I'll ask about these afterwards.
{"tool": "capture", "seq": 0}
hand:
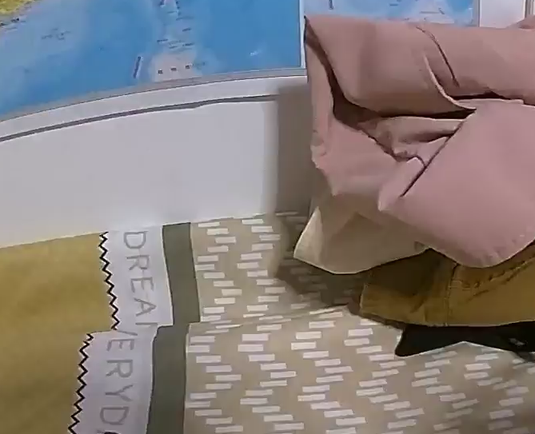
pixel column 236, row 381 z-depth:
28.6 cm
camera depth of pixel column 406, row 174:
21.5 cm
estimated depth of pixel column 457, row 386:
26.4 cm
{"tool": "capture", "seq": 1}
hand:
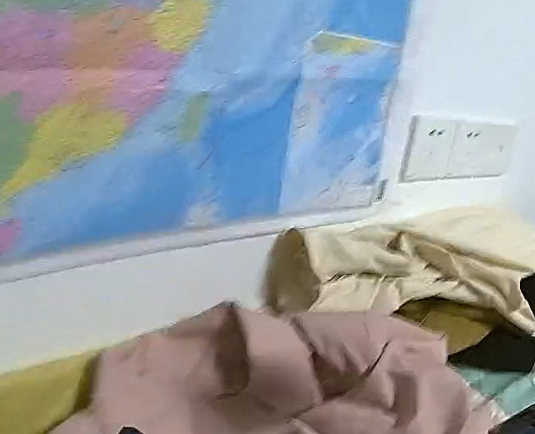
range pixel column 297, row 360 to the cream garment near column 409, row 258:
16.9 cm
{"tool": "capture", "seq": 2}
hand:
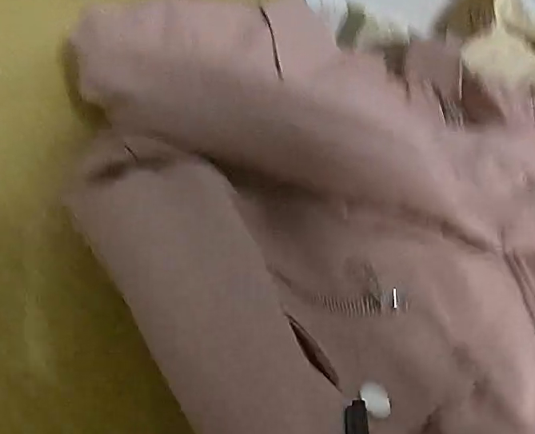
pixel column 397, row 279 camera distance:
23.4 cm
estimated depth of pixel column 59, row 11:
37.2 cm
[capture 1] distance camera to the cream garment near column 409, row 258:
49.9 cm
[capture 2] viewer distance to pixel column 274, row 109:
24.4 cm
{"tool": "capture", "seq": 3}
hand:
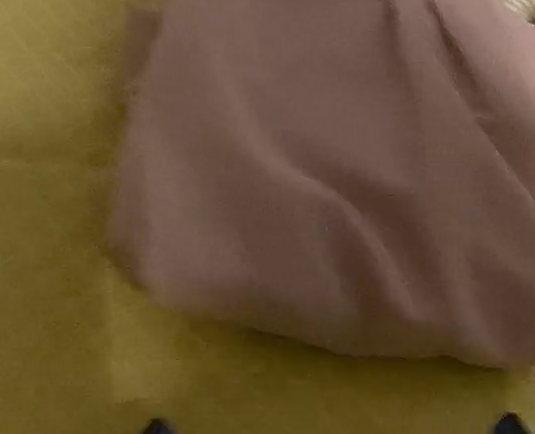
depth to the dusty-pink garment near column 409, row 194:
15.1 cm
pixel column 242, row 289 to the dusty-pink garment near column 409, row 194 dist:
6.0 cm
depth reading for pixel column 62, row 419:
11.1 cm
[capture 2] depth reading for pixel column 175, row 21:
30.8 cm
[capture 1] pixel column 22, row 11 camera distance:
29.7 cm
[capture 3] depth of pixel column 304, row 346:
14.3 cm
